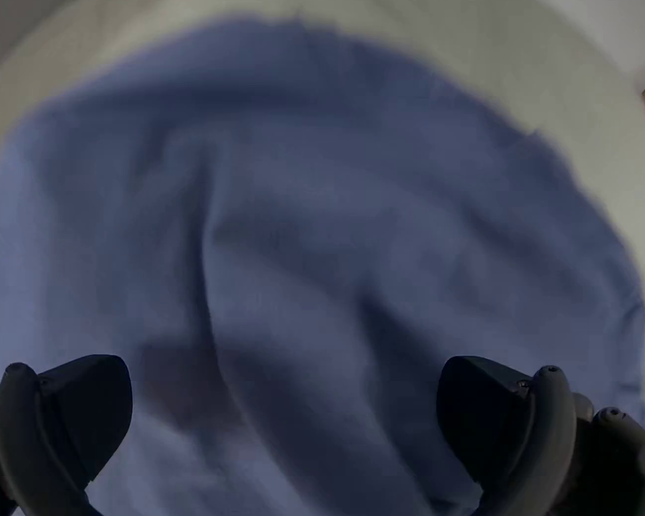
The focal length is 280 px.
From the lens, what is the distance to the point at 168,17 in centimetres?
15.4

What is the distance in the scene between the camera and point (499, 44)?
0.676ft

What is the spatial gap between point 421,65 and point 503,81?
90 mm

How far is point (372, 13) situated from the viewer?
7.17 inches

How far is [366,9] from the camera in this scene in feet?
0.603

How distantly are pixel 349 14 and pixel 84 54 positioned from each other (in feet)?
0.775

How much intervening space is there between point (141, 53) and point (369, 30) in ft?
0.594

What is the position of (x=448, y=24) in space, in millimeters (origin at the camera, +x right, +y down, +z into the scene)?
(137, -225, 198)

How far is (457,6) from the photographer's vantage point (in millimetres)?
221

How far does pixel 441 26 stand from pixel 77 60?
33.7 centimetres

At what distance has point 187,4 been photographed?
6.36 inches

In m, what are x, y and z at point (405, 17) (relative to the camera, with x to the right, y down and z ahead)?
(0.087, -0.218, 0.189)

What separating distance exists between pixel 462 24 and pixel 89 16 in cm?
41.1

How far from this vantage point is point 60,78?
12.4 cm

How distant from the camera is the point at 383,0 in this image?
0.638 ft

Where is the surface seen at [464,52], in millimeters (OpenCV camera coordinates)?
(135, -176, 185)

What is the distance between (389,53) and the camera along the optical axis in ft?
0.548
